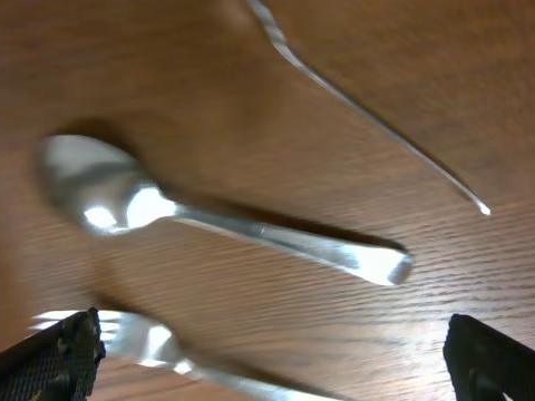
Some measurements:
Input: Trimming the image upward from its lower edge, which of the grey metal handle seen at x=378, y=263 or the spoon seen at x=98, y=184 is the first to be trimmed off?
Output: The grey metal handle.
Input: Which direction, left or right, do you sweep the metal utensil seen at x=137, y=339 to get it closer to the gripper, as the camera sees it?
Output: Right.
Input: If a sideways scanning beam hits the metal utensil seen at x=137, y=339 after the grey metal handle seen at x=378, y=263, is it travelling toward the right or left?
Output: Left.
Input: Pushing it toward the image centre, which direction does the spoon seen at x=98, y=184 go: left or right?
Output: Right.
Input: After giving the photo a quarter turn to the right, is the gripper below or above the spoon seen at x=98, y=184?
Output: Below.
Input: If the wrist camera were remounted upside down, on which side of the gripper would the grey metal handle seen at x=378, y=263 show up in its photos, right or left?
Output: Left.
